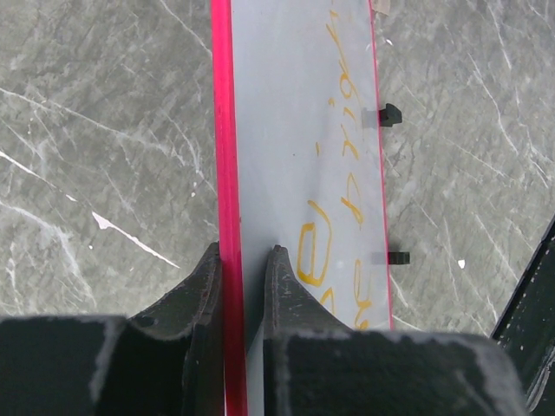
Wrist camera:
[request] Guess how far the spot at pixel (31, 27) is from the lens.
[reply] Around 36.1 centimeters
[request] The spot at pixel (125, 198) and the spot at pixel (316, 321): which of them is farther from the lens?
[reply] The spot at pixel (125, 198)
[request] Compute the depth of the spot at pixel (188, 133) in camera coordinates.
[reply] Around 38.1 centimeters
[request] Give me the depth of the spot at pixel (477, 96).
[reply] Around 44.4 centimeters
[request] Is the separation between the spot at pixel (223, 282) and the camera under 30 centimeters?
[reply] Yes
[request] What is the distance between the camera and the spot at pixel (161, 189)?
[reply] Around 37.2 centimeters
